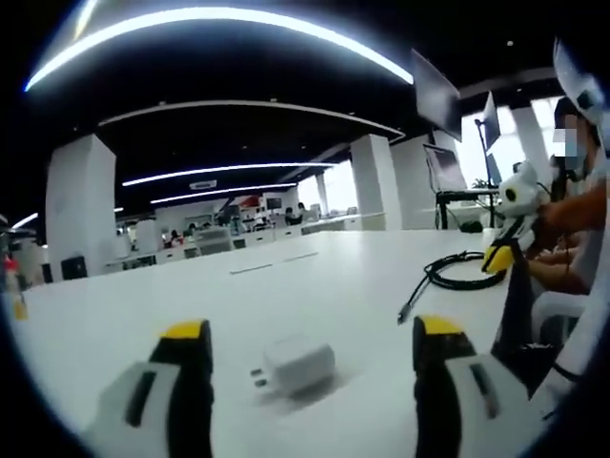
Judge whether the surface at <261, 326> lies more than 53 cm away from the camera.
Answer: No
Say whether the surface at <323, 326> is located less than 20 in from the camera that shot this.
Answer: Yes
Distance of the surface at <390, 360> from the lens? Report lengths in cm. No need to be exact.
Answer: 14
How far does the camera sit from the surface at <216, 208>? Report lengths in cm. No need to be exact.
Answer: 613
